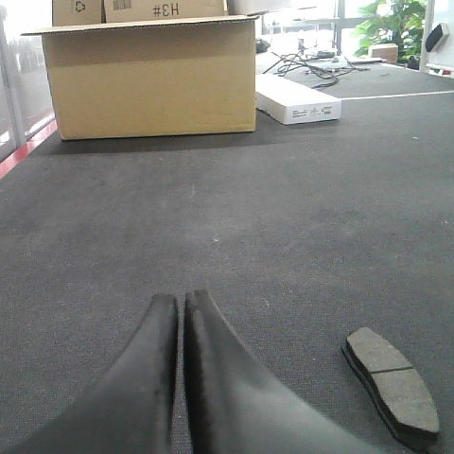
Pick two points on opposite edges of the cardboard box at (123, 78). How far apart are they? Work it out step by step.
True size ≈ 45.5 cm
Edge pixels: (50, 82), (255, 72)
Size in pixels = √((255 − 50)² + (82 − 72)²) = 205 px
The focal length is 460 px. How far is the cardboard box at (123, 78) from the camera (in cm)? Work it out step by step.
Depth = focal length × true size / size in pixels = 460 × 45.5 / 205 = 102.1 cm
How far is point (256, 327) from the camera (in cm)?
40.7
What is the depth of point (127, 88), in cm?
105.2
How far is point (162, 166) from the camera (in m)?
0.870
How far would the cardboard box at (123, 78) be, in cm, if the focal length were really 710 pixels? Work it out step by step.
Depth = focal length × true size / size in pixels = 710 × 45.5 / 205 = 157.6 cm
